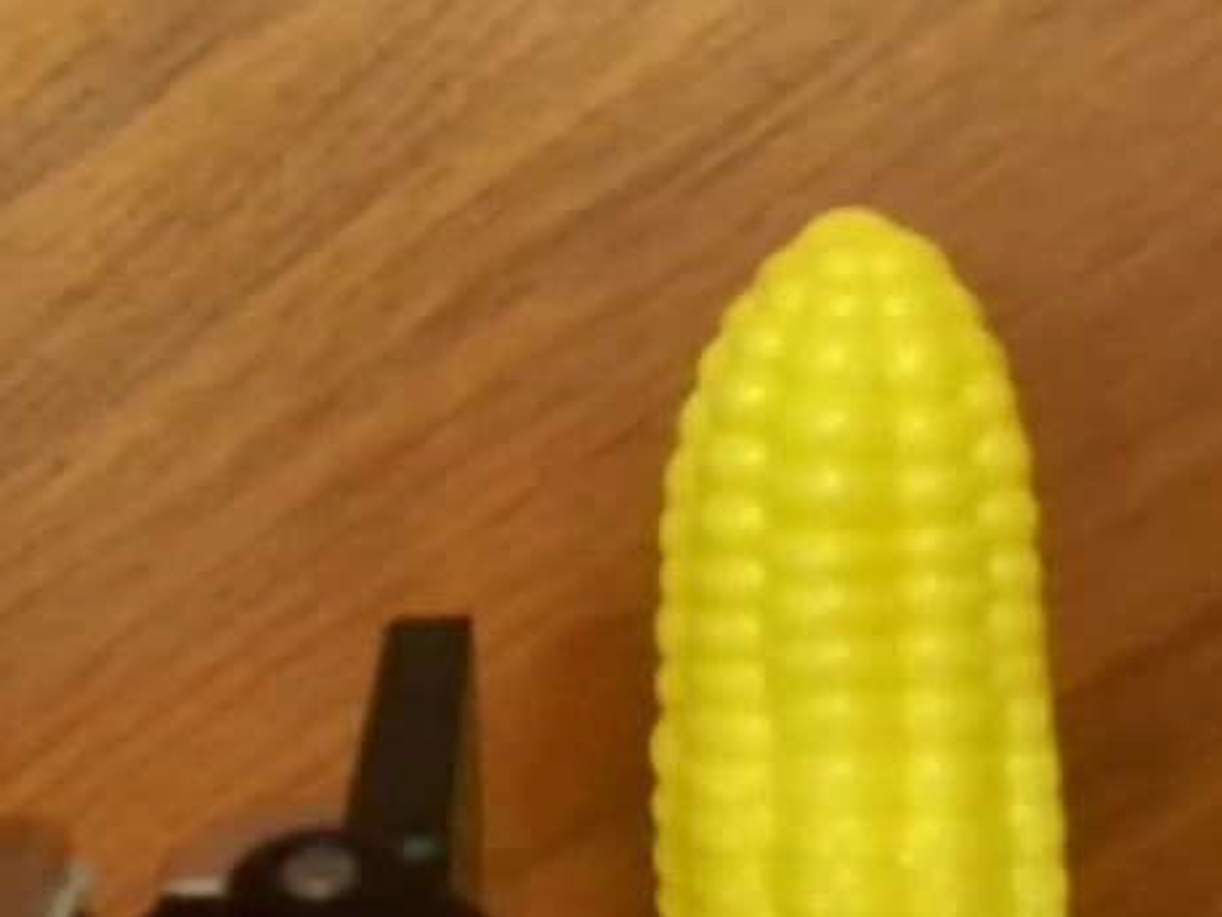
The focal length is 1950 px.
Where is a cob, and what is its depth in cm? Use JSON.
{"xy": [859, 796], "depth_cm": 15.3}
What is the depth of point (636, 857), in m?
0.18
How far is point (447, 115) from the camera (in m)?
0.18
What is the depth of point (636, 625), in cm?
18.0
